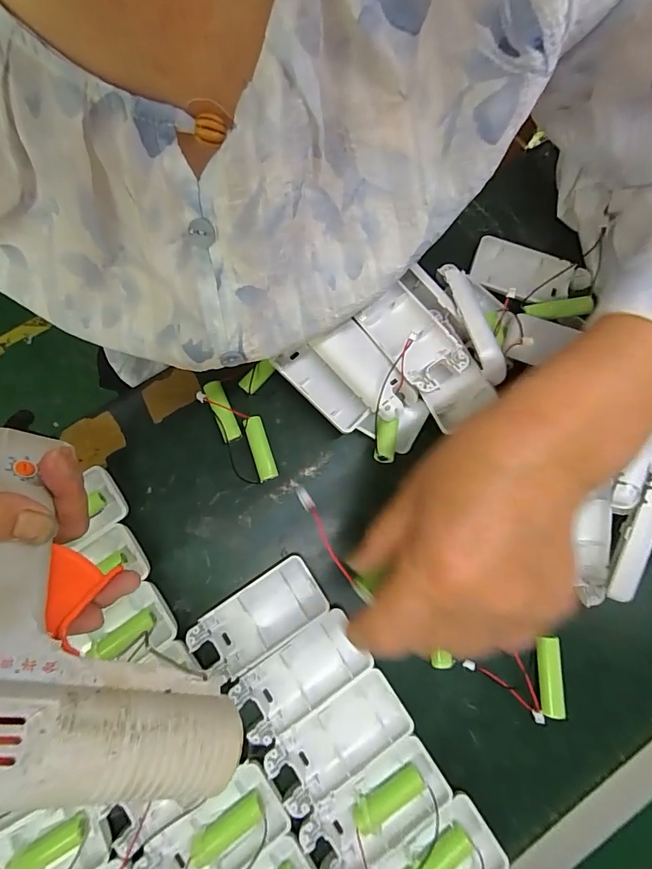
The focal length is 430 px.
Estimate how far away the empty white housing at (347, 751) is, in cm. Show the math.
Edges: (280, 785), (395, 693)
Physical size: about 9.7 cm
Size in pixels = sqrt((395 - 280)^2 + (785 - 693)^2) = 147 px
Distance = focal length * physical size / size in pixels = 430 * 9.7 / 147 = 28.4 cm
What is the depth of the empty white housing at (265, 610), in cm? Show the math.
Edges: (200, 662), (313, 576)
Physical size: about 10.0 cm
Size in pixels = sqrt((313 - 200)^2 + (662 - 576)^2) = 142 px
Distance = focal length * physical size / size in pixels = 430 * 10.0 / 142 = 30.3 cm
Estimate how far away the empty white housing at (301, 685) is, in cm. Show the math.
Edges: (250, 742), (366, 654)
Physical size: about 9.9 cm
Size in pixels = sqrt((366 - 250)^2 + (742 - 654)^2) = 146 px
Distance = focal length * physical size / size in pixels = 430 * 9.9 / 146 = 29.2 cm
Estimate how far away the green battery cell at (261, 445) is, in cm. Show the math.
Edges: (250, 416), (270, 480)
Physical size: about 5.2 cm
Size in pixels = sqrt((270 - 250)^2 + (480 - 416)^2) = 67 px
Distance = focal length * physical size / size in pixels = 430 * 5.2 / 67 = 33.4 cm
